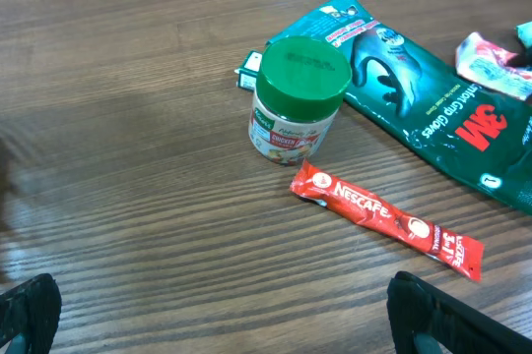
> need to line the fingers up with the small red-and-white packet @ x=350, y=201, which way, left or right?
Right.
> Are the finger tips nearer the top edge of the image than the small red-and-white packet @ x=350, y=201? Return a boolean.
False.
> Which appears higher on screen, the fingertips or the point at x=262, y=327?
The fingertips.
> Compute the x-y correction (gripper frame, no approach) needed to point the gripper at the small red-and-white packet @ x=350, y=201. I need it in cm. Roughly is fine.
10 cm to the right, 6 cm down.
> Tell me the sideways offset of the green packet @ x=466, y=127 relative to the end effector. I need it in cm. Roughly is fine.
22 cm to the right.
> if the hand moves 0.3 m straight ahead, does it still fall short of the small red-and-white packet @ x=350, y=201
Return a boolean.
False
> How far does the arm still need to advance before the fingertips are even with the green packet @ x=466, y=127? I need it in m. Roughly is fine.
0.21 m.
